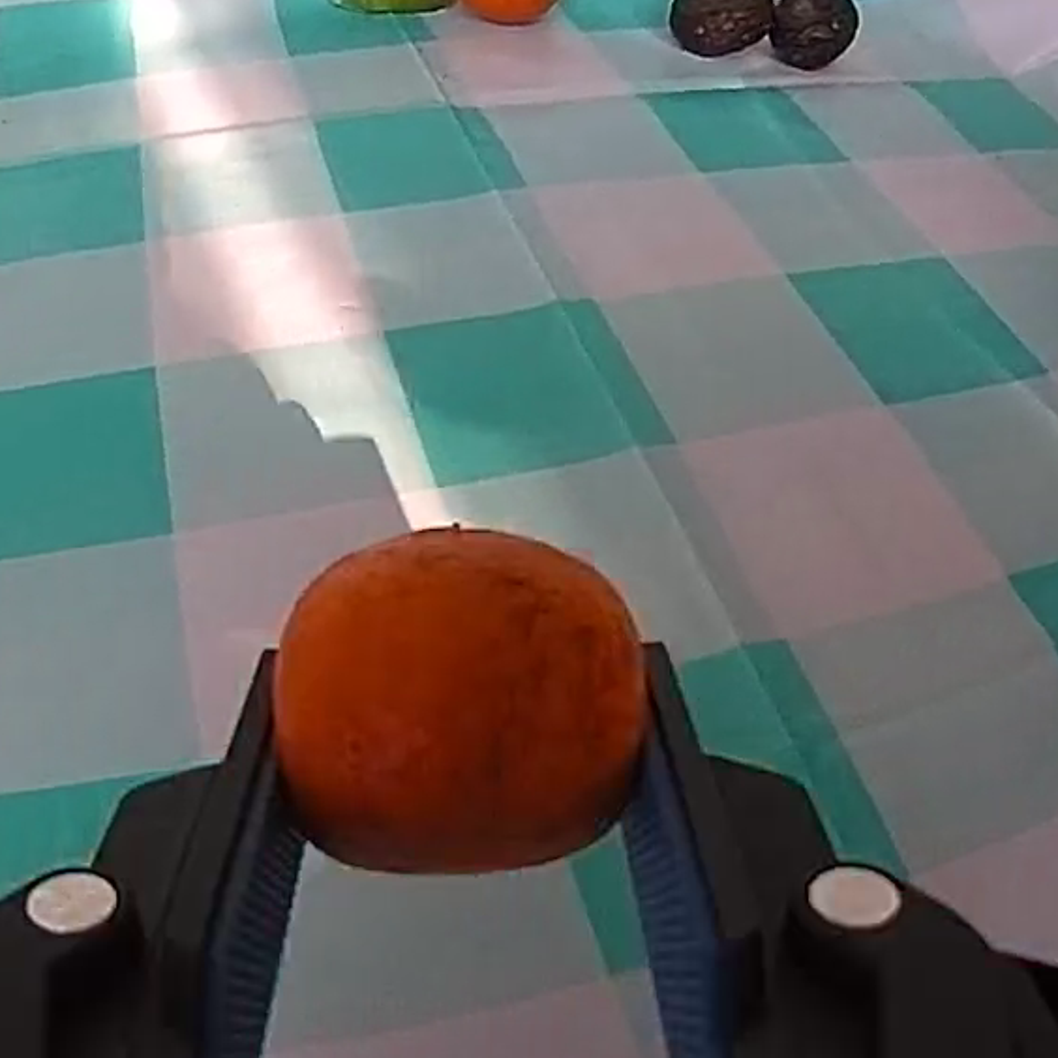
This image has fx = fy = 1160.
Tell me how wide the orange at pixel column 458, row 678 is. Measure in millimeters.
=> Probably around 33 mm.
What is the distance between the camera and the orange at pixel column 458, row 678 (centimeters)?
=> It's roughly 9.4 cm from the lens.
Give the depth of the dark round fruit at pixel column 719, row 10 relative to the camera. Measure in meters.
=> Estimated at 0.406 m.
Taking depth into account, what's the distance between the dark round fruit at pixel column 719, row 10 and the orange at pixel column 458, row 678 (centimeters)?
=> My estimate is 36.6 cm.
